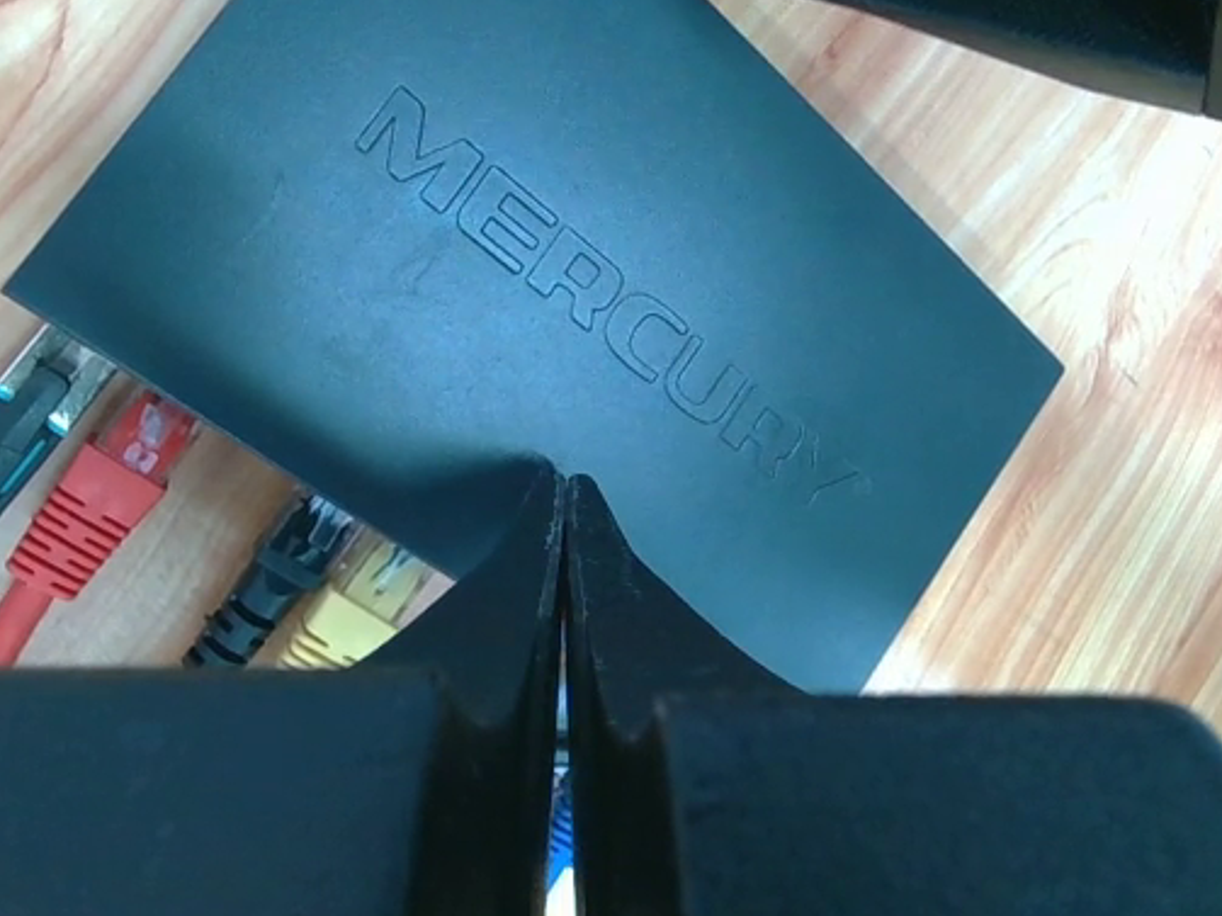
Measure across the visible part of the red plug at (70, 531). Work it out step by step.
Physical size ~ 1.1 cm
Endpoints: (42, 510), (106, 558)
Apparent size = sqrt((106 - 42)**2 + (558 - 510)**2) = 80 px
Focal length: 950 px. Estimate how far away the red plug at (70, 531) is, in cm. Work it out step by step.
Distance from the camera = focal length * physical size / apparent size = 950 * 1.1 / 80 = 13.1 cm
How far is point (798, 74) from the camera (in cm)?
18.8
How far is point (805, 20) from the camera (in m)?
0.187
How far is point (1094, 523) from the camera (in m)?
0.232
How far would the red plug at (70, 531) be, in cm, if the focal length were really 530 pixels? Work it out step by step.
Distance from the camera = focal length * physical size / apparent size = 530 * 1.1 / 80 = 7.3 cm
